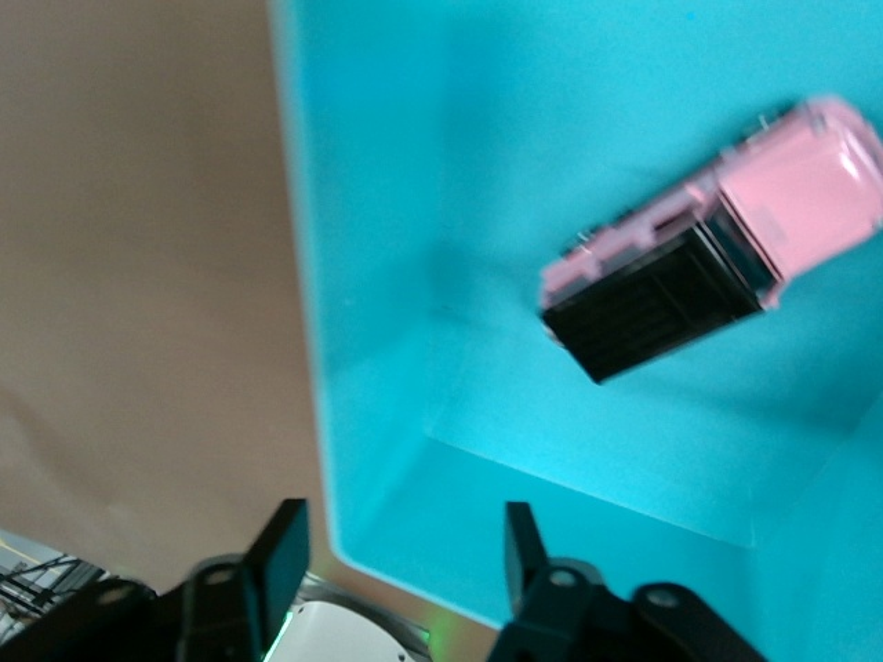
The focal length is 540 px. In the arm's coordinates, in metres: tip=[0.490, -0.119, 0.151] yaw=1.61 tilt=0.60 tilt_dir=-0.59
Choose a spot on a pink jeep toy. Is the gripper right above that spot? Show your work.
Pink jeep toy: pixel (716, 262)
Where the gripper would land: (528, 294)
Offset right in the image ≈ 0.076 m
Offset up in the image ≈ 0.055 m
Image right, in the arm's axes = (cos(yaw), sin(yaw)) = (cos(1.61), sin(1.61)) = (-0.039, 0.999)
Image up, in the arm's axes = (-sin(yaw), cos(yaw)) = (-0.999, -0.039)
Move = offset right · image right + offset up · image up = 0.076 · (-0.039, 0.999) + 0.055 · (-0.999, -0.039) = (-0.058, 0.074) m
Target = tip + move = (0.490, -0.119) + (-0.058, 0.074) = (0.432, -0.045) m
Length of the move = √((-0.058)² + 0.074²) = 0.094 m
Lined up (within 0.02 m)? 0.094 ≥ 0.02, so no
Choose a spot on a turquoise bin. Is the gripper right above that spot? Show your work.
Turquoise bin: pixel (371, 415)
Where the gripper would land: (528, 294)
Offset right in the image ≈ -0.063 m
Offset up in the image ≈ -0.050 m
Image right, in the arm's axes = (cos(yaw), sin(yaw)) = (cos(1.61), sin(1.61)) = (-0.039, 0.999)
Image up, in the arm's axes = (-sin(yaw), cos(yaw)) = (-0.999, -0.039)
Move = offset right · image right + offset up · image up = -0.063 · (-0.039, 0.999) + (-0.050) · (-0.999, -0.039) = (0.052, -0.061) m
Target = tip + move = (0.490, -0.119) + (0.052, -0.061) = (0.542, -0.180) m
Length of the move = √(0.052² + (-0.061)²) = 0.080 m
Lined up (within 0.02 m)? 0.080 ≥ 0.02, so no
